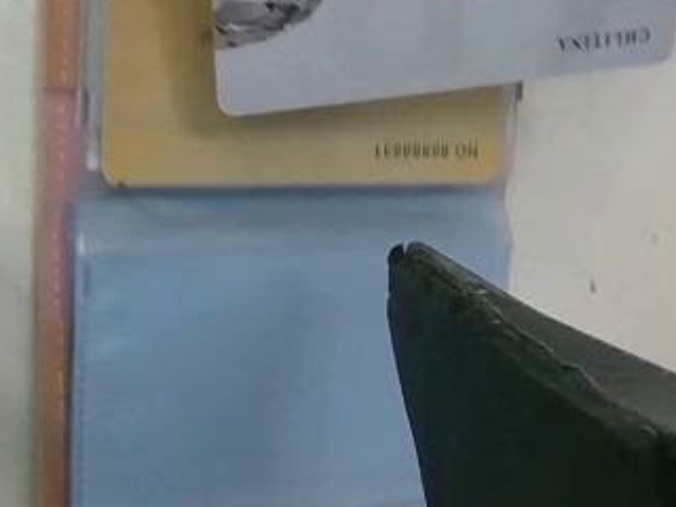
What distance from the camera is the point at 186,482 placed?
0.177 meters

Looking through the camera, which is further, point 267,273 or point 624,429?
point 267,273

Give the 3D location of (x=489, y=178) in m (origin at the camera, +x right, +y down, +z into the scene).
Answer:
(0.030, -0.016, 0.201)

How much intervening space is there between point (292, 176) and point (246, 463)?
5.7 centimetres

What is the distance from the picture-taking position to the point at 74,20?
0.517ft

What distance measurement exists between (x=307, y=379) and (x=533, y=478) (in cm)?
9.1

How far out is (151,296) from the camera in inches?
6.56

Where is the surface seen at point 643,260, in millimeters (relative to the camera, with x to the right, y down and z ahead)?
(72, 1, 241)

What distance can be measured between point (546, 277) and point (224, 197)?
0.088 metres

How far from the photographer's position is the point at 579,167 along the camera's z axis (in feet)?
0.742

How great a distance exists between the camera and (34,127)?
0.158m

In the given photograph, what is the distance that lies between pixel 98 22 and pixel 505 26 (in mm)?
71

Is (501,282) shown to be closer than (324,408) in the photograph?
No

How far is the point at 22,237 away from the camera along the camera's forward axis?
0.160 metres

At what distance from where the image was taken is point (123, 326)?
0.541ft

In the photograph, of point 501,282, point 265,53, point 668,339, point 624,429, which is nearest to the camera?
point 624,429

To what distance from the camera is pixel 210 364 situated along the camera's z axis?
0.575ft

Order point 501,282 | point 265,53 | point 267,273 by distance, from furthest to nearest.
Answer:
1. point 501,282
2. point 267,273
3. point 265,53

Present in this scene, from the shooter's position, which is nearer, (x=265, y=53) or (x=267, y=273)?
(x=265, y=53)

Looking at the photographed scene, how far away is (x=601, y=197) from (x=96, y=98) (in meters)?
0.127

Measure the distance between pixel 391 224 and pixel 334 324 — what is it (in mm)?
23

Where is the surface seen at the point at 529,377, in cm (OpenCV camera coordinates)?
(1.9, 1.2, 9.9)

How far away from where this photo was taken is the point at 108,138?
15.8cm
